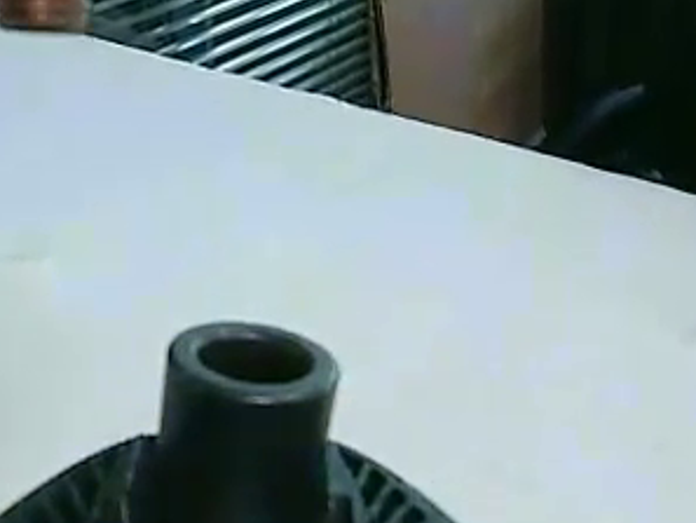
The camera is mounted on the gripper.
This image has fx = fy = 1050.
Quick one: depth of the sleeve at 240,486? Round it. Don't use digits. Five inches
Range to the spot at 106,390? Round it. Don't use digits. Fourteen inches
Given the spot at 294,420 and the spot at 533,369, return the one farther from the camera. The spot at 533,369
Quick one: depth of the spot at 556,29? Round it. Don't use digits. Fifty-nine inches
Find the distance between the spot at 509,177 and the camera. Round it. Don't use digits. Nineteen inches
